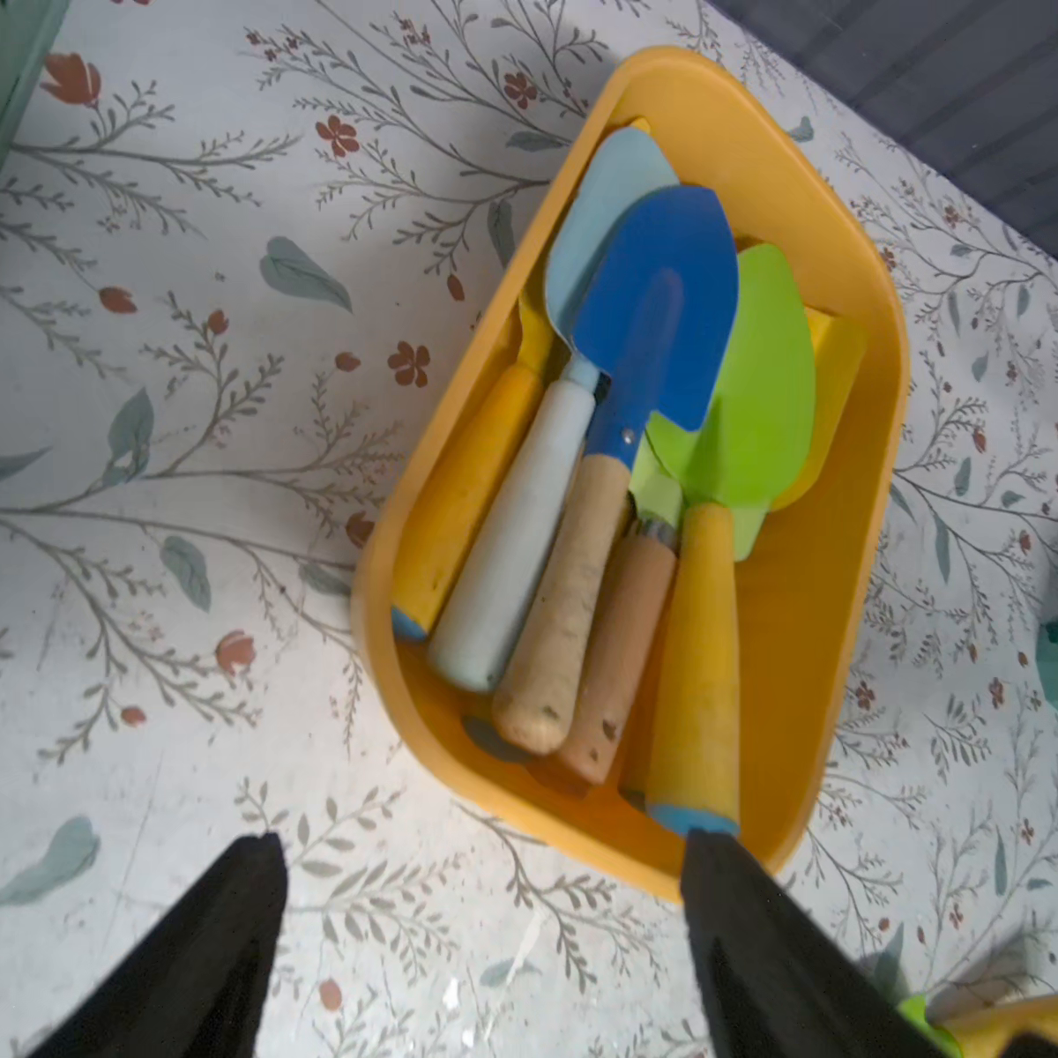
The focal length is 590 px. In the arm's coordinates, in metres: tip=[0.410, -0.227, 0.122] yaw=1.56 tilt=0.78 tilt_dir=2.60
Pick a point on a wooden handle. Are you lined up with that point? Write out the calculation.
Wooden handle: at (543, 674)
Spot straight below the gripper: (323, 758)
Gap right in the image ≈ 0.049 m
Gap up in the image ≈ 0.025 m
Image right, in the arm's axes = (cos(yaw), sin(yaw)) = (cos(1.56), sin(1.56)) = (0.011, 1.000)
Image up, in the arm's axes = (-sin(yaw), cos(yaw)) = (-1.000, 0.011)
Move = gap right * image right + gap up * image up = 0.049 * (0.011, 1.000) + 0.025 * (-1.000, 0.011) = (-0.024, 0.049) m
Goal = tip + move = (0.410, -0.227) + (-0.024, 0.049) = (0.386, -0.178) m
Distance to move = sqrt((-0.024)^2 + 0.049^2) = 0.055 m
Lined up (within 0.02 m)? 0.055 >= 0.02, so no
